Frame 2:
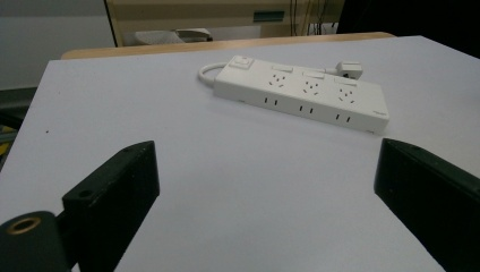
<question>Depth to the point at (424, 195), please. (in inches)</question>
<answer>3 inches</answer>
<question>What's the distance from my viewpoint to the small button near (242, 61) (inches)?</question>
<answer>14 inches</answer>
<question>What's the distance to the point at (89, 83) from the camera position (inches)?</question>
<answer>13 inches</answer>
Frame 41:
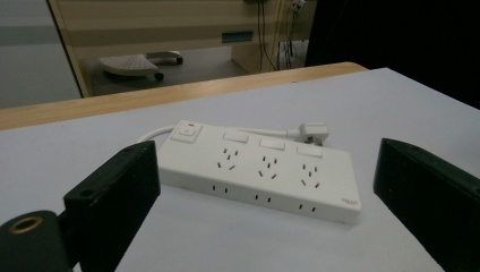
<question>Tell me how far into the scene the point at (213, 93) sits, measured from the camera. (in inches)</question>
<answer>19 inches</answer>
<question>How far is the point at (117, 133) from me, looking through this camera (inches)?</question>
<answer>13 inches</answer>
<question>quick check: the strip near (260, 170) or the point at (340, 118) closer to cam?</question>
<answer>The strip near (260, 170)</answer>
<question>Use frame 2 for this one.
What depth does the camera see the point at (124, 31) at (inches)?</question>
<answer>52 inches</answer>
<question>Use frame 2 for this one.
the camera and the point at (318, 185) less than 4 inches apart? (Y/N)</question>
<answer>N</answer>
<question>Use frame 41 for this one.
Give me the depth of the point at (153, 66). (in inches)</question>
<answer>70 inches</answer>
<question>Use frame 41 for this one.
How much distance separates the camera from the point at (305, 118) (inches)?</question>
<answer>15 inches</answer>
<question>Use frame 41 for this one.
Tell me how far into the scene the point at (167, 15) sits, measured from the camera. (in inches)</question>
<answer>51 inches</answer>
